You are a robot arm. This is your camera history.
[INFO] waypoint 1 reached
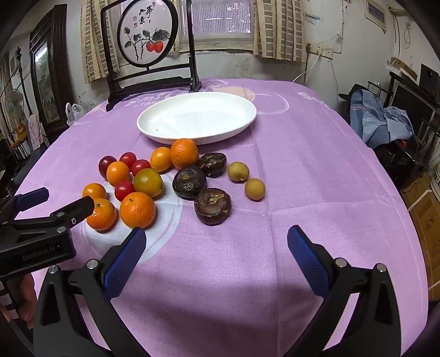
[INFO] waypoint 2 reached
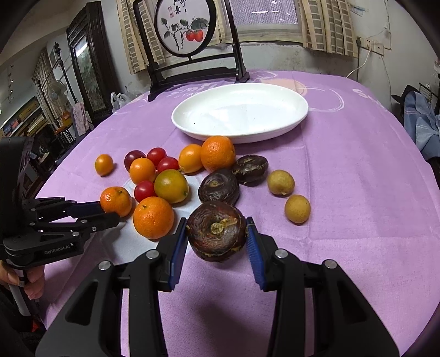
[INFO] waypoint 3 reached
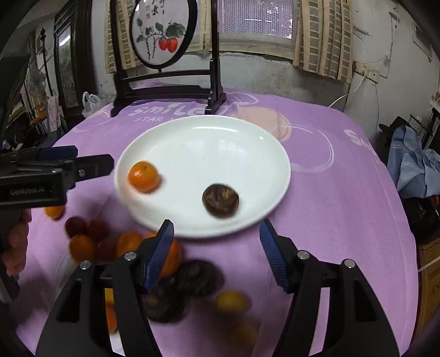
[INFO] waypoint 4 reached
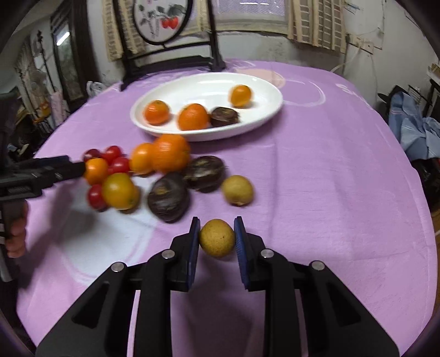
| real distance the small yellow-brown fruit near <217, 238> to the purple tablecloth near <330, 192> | 126 millimeters |
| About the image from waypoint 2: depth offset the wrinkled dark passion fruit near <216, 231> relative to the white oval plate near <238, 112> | -211 millimeters |
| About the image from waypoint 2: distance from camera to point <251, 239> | 96 millimeters |
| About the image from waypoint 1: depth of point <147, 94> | 550 millimeters |
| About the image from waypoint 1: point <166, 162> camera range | 238 millimeters |
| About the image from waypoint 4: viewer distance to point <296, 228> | 131 millimeters |
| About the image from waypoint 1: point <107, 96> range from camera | 1090 millimeters |
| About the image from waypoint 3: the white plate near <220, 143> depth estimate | 301 millimeters |
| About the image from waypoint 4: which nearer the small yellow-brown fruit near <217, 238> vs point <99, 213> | The small yellow-brown fruit near <217, 238> |
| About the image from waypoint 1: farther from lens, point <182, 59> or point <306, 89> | Point <182, 59> |
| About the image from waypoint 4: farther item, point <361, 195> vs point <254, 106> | Point <254, 106> |
